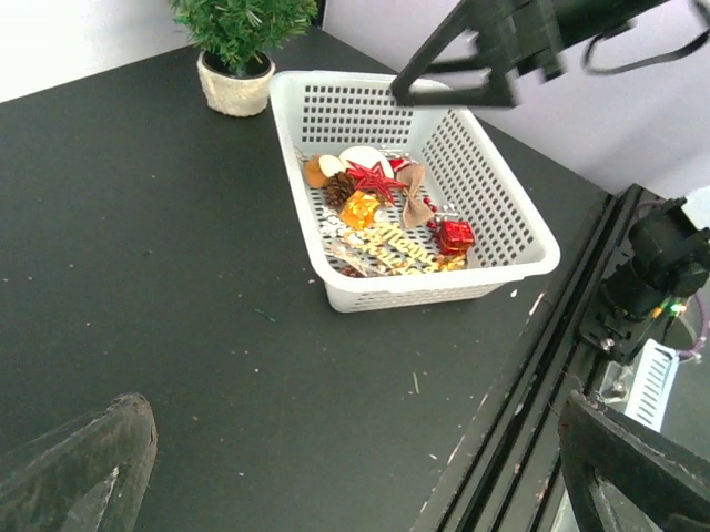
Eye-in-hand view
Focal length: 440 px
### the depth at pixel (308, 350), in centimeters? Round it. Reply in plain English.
The distance between the lens and pixel (308, 350) is 44 cm.

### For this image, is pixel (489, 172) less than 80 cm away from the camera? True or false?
true

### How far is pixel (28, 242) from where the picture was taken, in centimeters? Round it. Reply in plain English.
The range from the camera to pixel (28, 242) is 45 cm.

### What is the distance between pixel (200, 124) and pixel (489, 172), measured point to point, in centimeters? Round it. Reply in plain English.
Pixel (489, 172) lies at a distance from pixel (200, 124) of about 41 cm.

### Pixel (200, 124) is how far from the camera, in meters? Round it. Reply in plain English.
The distance from the camera to pixel (200, 124) is 0.62 m.

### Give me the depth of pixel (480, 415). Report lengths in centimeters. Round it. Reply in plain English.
Looking through the camera, pixel (480, 415) is about 44 cm away.

